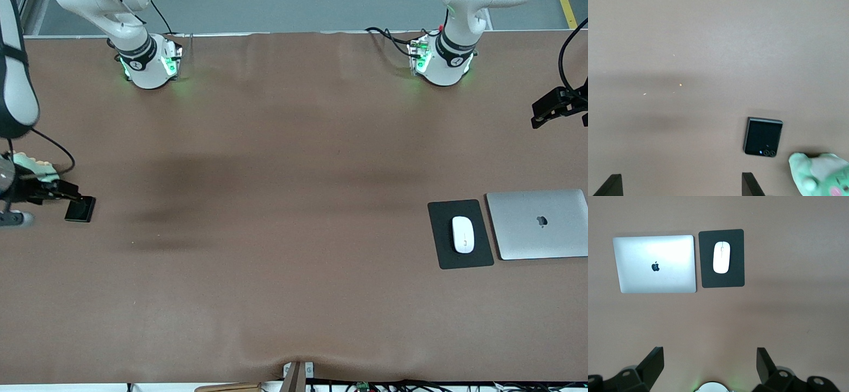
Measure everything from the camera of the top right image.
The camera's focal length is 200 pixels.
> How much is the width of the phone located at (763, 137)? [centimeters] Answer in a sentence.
A gripper closing on the phone located at (763, 137) needs an opening of about 7.4 centimeters.
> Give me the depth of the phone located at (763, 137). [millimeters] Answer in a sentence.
Looking through the camera, the phone located at (763, 137) is about 436 millimeters away.
